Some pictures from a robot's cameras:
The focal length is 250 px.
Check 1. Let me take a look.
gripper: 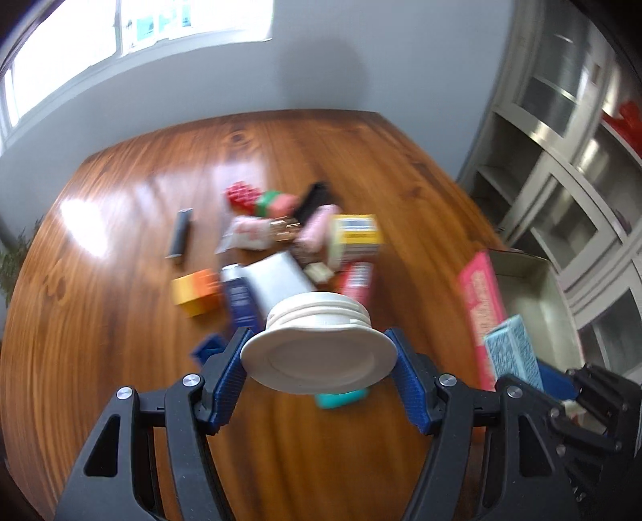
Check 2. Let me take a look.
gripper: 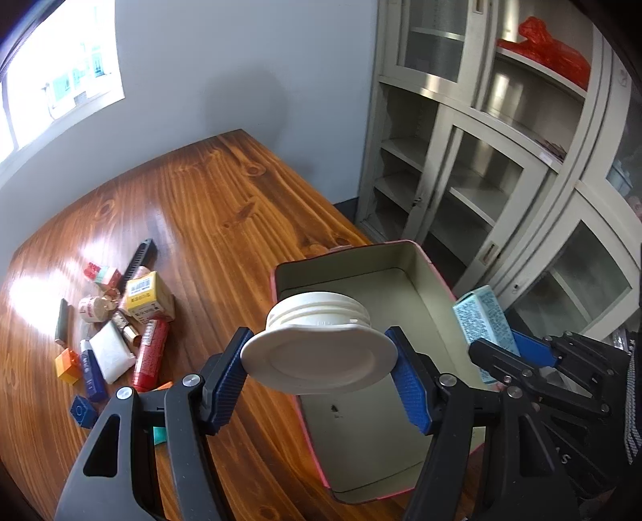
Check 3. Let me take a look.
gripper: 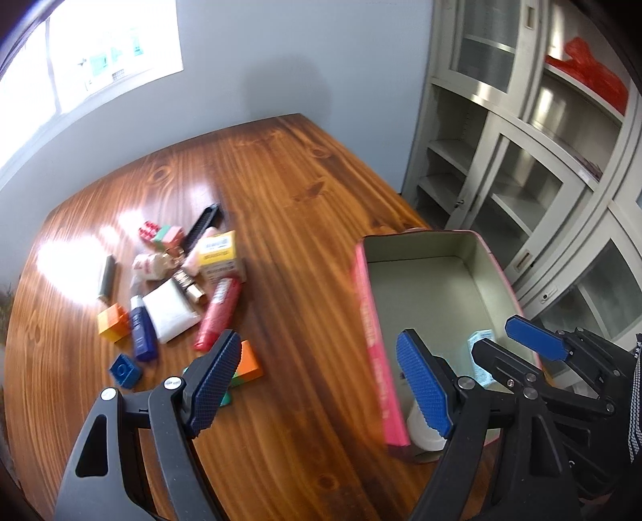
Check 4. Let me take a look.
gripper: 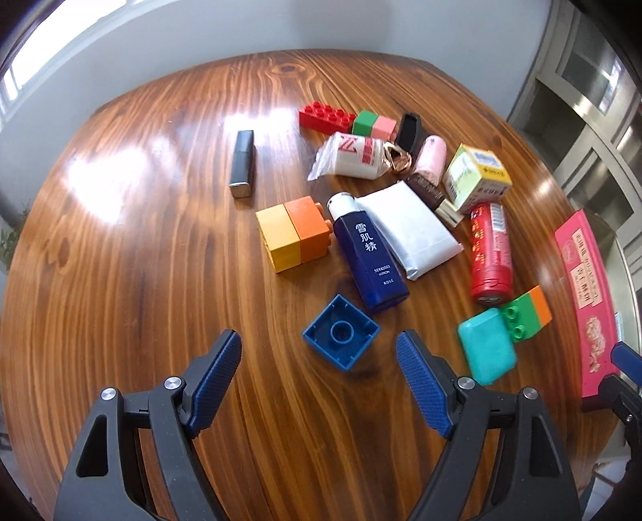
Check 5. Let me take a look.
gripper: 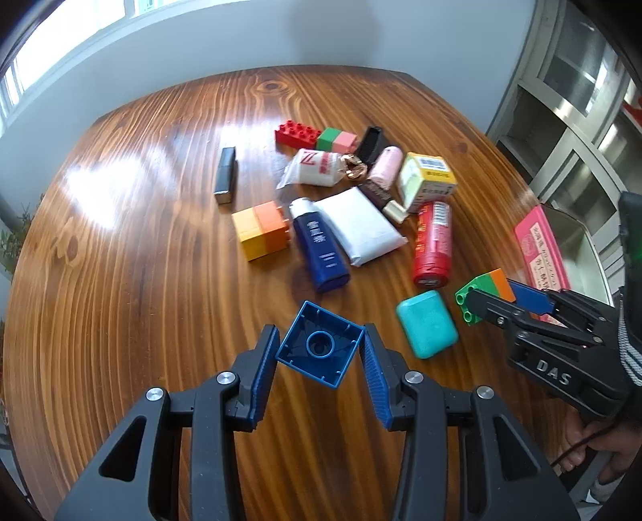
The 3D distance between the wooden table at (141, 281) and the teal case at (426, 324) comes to 10.2 inches.
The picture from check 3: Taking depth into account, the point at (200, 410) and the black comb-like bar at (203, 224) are 13.0 inches apart.
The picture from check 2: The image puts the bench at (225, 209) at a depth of 15.9 inches.
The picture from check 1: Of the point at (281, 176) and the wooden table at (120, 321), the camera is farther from the point at (281, 176).
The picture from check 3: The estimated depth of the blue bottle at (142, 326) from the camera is 9.3 inches.
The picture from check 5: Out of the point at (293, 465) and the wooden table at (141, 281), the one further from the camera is the wooden table at (141, 281).
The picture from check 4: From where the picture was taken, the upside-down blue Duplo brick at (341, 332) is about 5.3 inches away.
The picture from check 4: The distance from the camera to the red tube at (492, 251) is 6.1 inches.
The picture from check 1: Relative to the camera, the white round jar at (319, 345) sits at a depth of 3.7 inches.
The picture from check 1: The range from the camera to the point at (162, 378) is 7.6 inches.
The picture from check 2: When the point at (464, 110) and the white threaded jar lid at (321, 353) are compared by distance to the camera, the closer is the white threaded jar lid at (321, 353).
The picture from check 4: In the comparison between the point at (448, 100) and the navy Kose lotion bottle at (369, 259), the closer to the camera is the navy Kose lotion bottle at (369, 259).
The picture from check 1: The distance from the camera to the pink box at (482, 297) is 9.8 inches.
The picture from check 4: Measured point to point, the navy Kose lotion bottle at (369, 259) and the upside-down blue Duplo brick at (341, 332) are 1.9 inches apart.
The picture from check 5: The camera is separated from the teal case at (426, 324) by 7.0 inches.
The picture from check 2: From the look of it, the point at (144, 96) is 18.1 inches from the camera.
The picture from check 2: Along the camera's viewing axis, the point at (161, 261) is 12.8 inches out.
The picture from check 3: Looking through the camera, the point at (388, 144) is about 39.8 inches away.
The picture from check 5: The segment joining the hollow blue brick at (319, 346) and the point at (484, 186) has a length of 13.8 inches.
